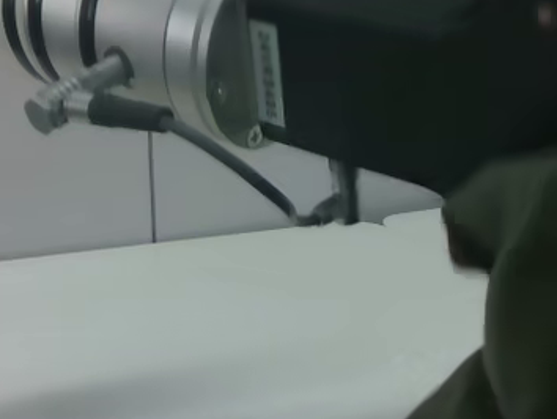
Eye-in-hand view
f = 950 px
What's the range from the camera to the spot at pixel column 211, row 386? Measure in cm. 52.9 cm
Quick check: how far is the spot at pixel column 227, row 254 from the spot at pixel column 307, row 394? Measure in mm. 281 mm
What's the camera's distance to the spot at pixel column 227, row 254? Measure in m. 0.785 m
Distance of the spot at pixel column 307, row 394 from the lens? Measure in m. 0.517 m
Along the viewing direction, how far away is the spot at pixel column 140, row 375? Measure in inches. 21.5 in
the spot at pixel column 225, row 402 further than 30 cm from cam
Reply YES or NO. YES
